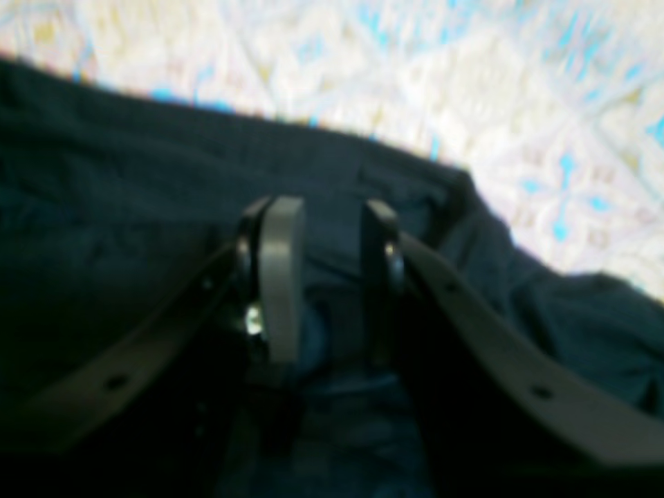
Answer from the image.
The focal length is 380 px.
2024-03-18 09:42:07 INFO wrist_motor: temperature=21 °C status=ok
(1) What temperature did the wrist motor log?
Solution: The wrist motor logged 21 °C.
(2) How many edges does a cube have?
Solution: A cube has 12 edges.
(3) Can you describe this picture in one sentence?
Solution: A gripper's two fingers reach over a piece of dark, rumpled fabric lying on a pale surface with a colourful pattern.
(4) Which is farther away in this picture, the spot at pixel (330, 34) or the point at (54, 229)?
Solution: the spot at pixel (330, 34)
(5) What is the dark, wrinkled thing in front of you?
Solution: It's a piece of dark cloth, possibly a garment.
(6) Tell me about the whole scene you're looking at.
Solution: Dark cloth with folds and creases covers most of the view, and my gripper's fingers are in front of it. Behind it is a light surface with a repeating pattern in blue, yellow and pinkish tones. The image is rather blurry, and the lower part is very dark.
